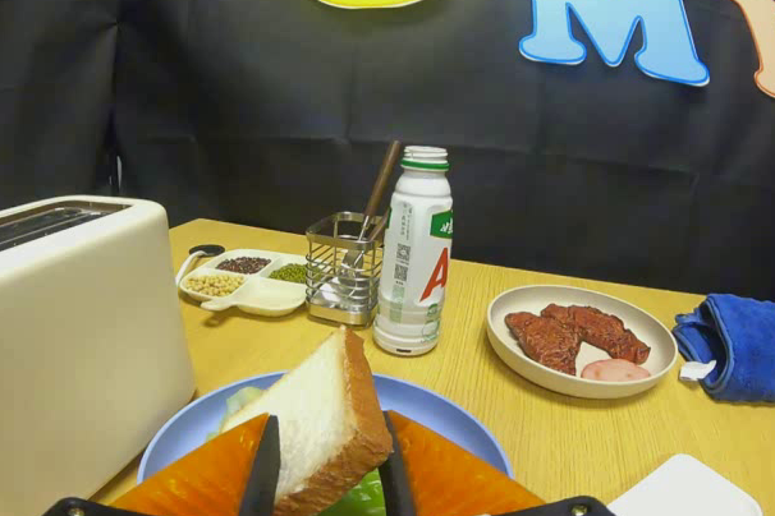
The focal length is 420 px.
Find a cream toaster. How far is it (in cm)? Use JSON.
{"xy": [14, 351], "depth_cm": 13.4}
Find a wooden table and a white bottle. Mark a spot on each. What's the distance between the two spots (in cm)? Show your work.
Wooden table: at (602, 434), depth ≈ 25.0 cm
White bottle: at (417, 256), depth ≈ 34.7 cm
Gap across the image ≈ 21.5 cm
Depth gap = 34.7 - 25.0 = 9.7 cm
Straight-line distance = √(gap across the image² + depth gap²) = √(21.5² + 9.7²) = 23.6 cm
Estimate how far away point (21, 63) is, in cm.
57.9
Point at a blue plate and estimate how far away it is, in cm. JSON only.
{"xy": [443, 415], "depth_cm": 25.6}
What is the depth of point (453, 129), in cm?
63.8
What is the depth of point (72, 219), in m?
0.233
